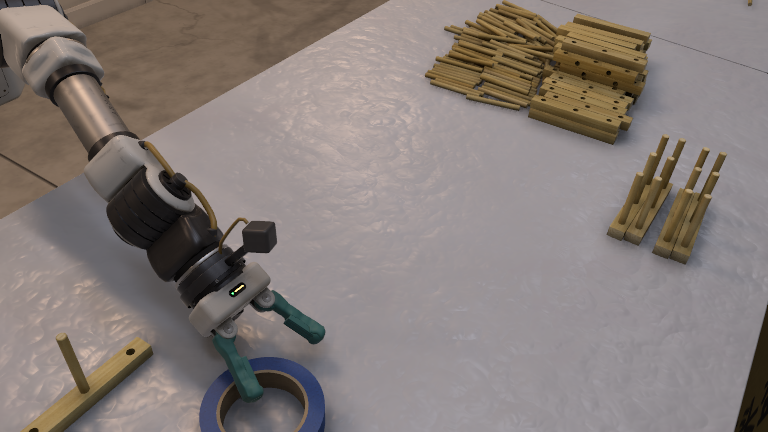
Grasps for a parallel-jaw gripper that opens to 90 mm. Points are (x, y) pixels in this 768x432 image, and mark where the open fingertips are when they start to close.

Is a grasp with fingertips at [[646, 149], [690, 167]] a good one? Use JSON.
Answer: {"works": false, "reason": "off_balance"}

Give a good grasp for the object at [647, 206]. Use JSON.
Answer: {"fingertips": [[635, 168], [674, 183]]}

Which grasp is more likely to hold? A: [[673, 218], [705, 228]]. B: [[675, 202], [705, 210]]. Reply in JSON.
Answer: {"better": "A", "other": "finger_hits_object"}

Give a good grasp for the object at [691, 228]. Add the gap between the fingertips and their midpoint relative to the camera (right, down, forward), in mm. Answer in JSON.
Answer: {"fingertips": [[693, 184], [706, 226]], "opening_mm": 83, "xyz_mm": [384, -14, 772]}

